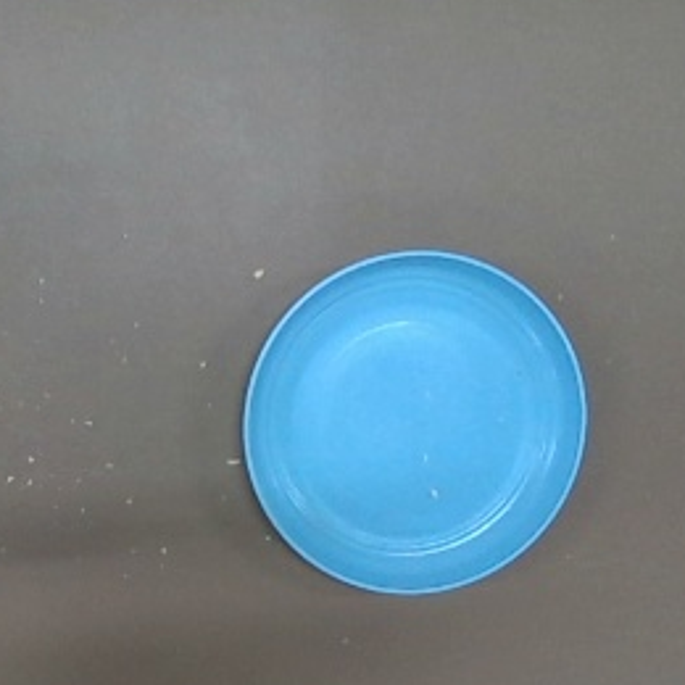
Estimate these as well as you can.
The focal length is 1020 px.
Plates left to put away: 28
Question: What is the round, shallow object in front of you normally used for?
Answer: Serving or holding food

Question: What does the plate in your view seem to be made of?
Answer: It seems to be made of plastic.

Question: Let me know whether the blue plate seen at (414, 420) exceeds 50 cm in width. (yes/no)
Answer: No

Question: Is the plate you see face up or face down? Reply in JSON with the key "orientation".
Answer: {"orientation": "face up"}

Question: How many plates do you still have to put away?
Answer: 28 plates

